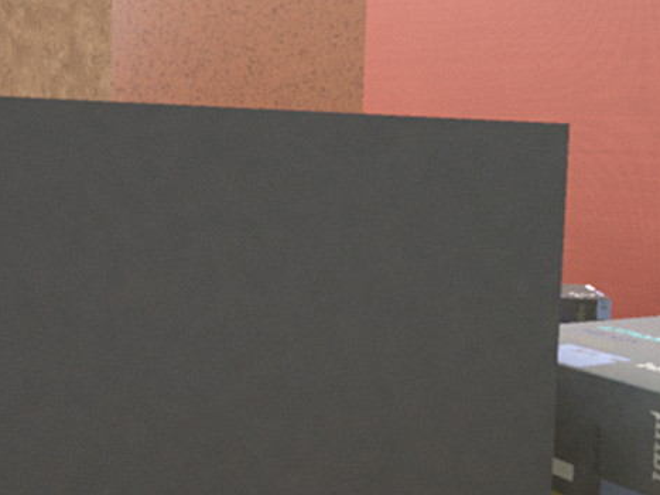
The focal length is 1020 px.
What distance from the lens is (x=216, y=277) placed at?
31.2 cm

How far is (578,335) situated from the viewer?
0.557m

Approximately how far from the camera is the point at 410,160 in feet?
1.068

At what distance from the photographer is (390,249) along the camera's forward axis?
1.072ft

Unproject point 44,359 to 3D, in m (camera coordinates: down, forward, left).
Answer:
(0.032, 0.300, 0.083)

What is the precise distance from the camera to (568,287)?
26.72 inches

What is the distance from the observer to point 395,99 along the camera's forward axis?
847 millimetres

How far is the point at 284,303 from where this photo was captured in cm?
31.9

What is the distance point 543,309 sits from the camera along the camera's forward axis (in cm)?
34.4

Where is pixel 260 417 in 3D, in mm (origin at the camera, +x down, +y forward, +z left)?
(53, 320, 21)

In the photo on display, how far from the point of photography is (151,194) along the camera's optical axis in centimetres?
30.4

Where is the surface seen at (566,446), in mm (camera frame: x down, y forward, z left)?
(93, 480, -111)
